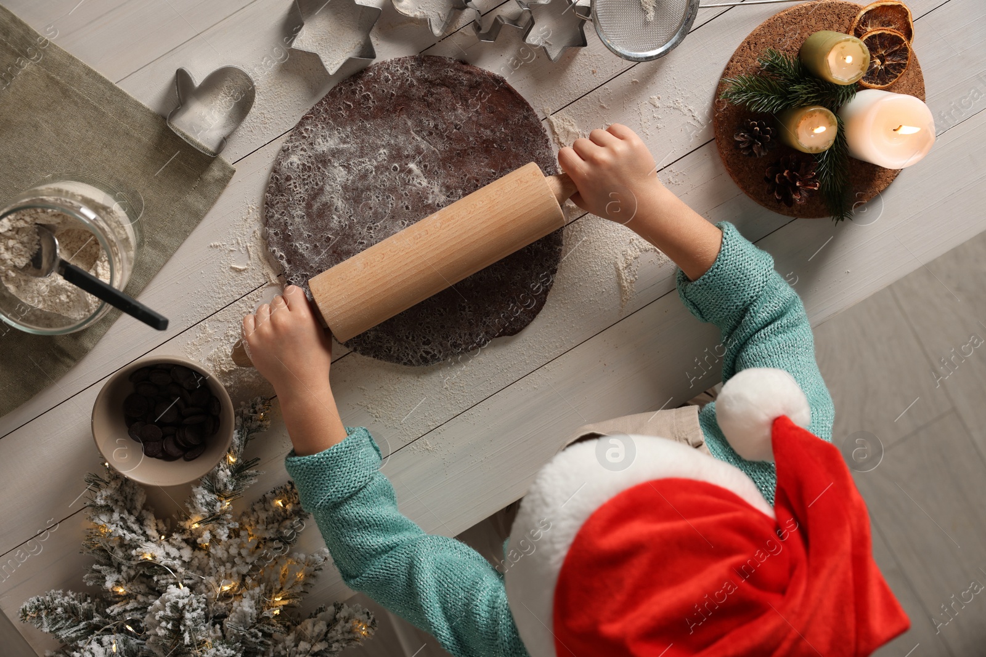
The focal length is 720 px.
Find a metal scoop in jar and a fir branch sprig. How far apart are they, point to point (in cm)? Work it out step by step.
Metal scoop in jar: at (85, 279), depth ≈ 60.1 cm
Fir branch sprig: at (791, 93), depth ≈ 69.1 cm
Difference across the image ≈ 65.2 cm
Depth difference = 69.1 - 60.1 = 9.0 cm
Total distance = √(difference across the image² + depth difference²) = √(65.2² + 9.0²) = 65.8 cm
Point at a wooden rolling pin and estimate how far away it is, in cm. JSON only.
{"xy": [437, 251], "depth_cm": 63.8}
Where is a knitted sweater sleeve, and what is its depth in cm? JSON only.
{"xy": [754, 338], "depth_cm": 67.4}
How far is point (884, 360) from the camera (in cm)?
90.1
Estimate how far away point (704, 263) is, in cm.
68.3
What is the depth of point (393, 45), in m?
0.72
